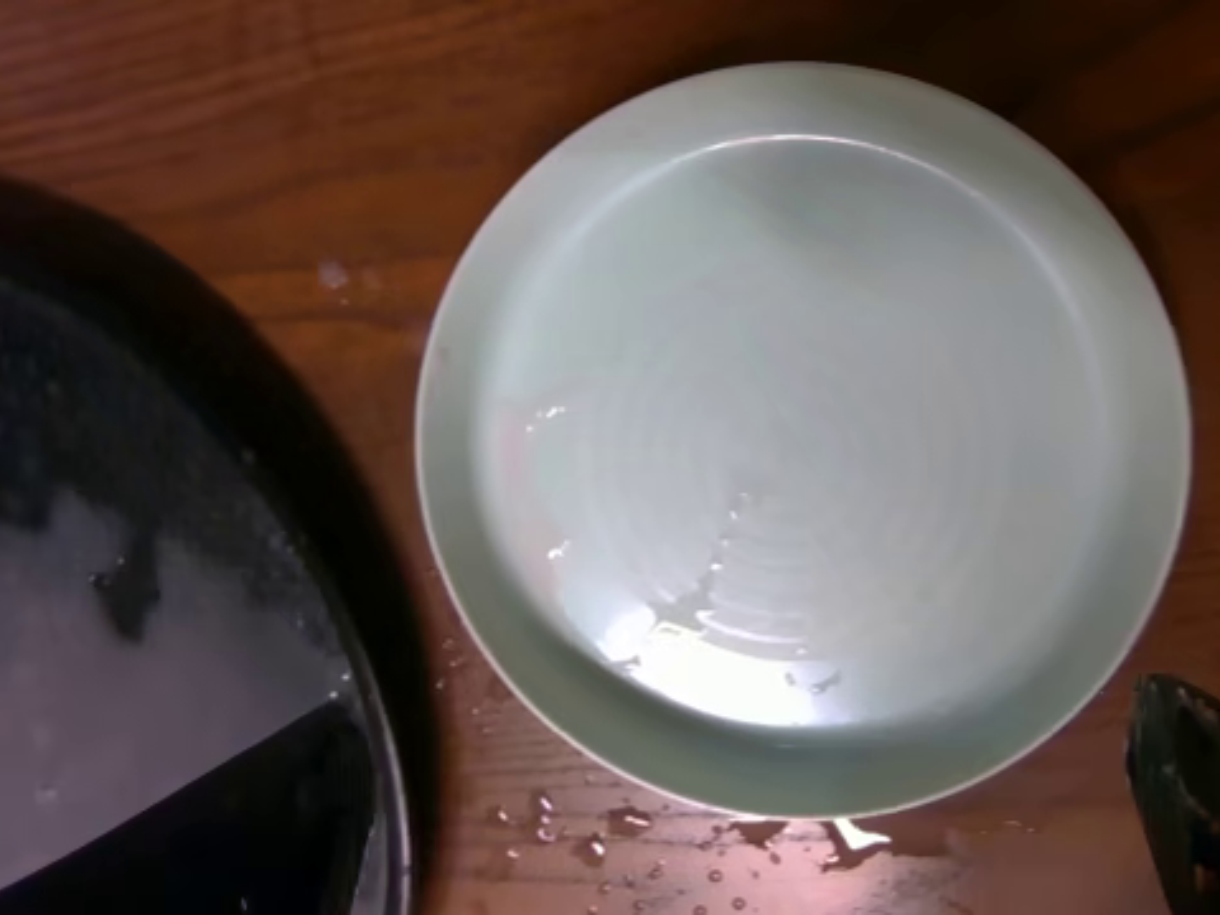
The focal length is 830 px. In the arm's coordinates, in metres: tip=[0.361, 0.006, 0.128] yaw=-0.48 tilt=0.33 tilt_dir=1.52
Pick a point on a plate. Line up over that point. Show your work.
Plate: pixel (804, 453)
Where the gripper would land: (798, 518)
Gap right in the image ≈ 0.001 m
Gap up in the image ≈ 0.017 m
Image right, in the arm's axes = (cos(yaw), sin(yaw)) = (cos(-0.48), sin(-0.48)) = (0.887, -0.462)
Image up, in the arm's axes = (-sin(yaw), cos(yaw)) = (0.462, 0.887)
Move = gap right · image right + gap up · image up = 0.001 · (0.887, -0.462) + 0.017 · (0.462, 0.887) = (0.009, 0.015) m
Goal = tip + move = (0.361, 0.006) + (0.009, 0.015) = (0.370, 0.021) m
Length of the move = √(0.009² + 0.015²) = 0.017 m
Lined up before the move (within 0.02 m)? 0.017 < 0.02, so yes
